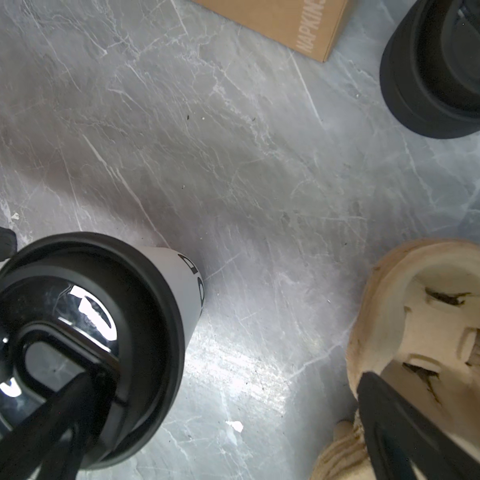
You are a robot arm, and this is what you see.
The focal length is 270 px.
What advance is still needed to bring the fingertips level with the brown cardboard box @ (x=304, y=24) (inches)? Approx. 5.8 inches
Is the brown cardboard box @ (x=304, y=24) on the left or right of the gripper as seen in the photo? Right
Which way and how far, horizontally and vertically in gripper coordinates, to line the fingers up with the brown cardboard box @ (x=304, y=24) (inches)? Right 1.9 inches and up 4.8 inches
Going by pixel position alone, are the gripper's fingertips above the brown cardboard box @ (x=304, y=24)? No
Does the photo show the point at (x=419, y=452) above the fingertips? No
